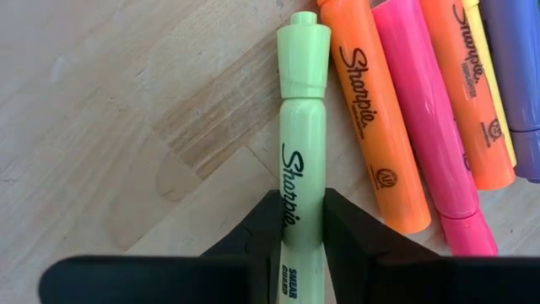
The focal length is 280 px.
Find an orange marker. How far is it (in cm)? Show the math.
Position in the image: (346, 13)
Opposite edges: (352, 120), (398, 106)
Apparent size = √((398 − 352)² + (120 − 106)²) = 48 px
Physical size ≈ 1.6 cm
Depth = focal length × physical size ÷ apparent size = 280 × 1.6 ÷ 48 = 9.3 cm
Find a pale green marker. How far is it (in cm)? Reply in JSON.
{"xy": [305, 36], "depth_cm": 8.8}
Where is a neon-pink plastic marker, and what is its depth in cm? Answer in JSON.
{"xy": [417, 76], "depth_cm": 9.6}
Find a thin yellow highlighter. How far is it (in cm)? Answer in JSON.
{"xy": [495, 96], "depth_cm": 11.1}
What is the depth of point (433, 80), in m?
0.096
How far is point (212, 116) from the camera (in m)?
0.097
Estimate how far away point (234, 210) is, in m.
0.104
